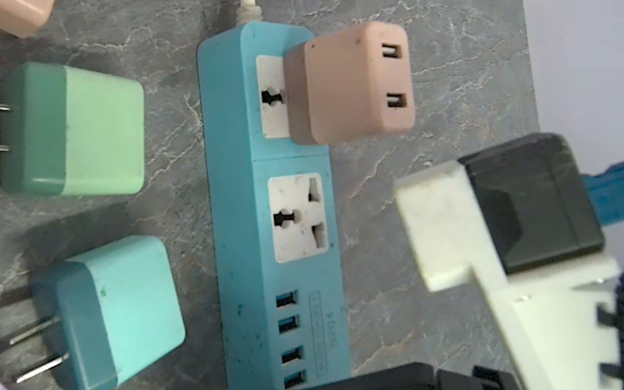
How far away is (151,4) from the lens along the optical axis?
21.4 centimetres

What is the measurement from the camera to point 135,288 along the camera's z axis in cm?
17.6

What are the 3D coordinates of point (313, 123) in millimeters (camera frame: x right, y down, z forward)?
(-1, -28, 221)

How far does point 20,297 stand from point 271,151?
0.114m

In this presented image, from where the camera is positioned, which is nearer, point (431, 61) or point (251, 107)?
point (251, 107)

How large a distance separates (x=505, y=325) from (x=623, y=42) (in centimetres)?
44.3

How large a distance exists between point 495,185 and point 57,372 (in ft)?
0.490

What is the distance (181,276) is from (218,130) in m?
0.062

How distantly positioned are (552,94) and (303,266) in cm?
39.6

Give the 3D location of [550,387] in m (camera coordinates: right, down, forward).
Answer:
(0.058, 0.045, 0.156)

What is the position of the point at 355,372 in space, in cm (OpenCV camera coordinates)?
(1.9, 9.0, 30.6)

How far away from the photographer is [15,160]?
0.495 feet

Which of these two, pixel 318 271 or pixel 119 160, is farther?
pixel 318 271

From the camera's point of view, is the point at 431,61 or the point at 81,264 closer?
the point at 81,264

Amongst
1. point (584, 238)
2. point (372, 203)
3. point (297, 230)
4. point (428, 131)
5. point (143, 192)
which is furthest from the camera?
point (428, 131)

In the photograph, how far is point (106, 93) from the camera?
0.169 meters

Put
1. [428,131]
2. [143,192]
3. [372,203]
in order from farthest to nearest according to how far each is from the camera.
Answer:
[428,131]
[372,203]
[143,192]

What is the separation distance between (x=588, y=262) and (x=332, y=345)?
11.8 centimetres

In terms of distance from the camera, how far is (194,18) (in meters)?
0.231

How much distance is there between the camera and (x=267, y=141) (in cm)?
22.2

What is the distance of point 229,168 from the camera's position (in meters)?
0.224

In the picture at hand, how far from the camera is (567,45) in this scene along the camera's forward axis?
53.2cm

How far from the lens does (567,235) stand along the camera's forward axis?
15.7 centimetres
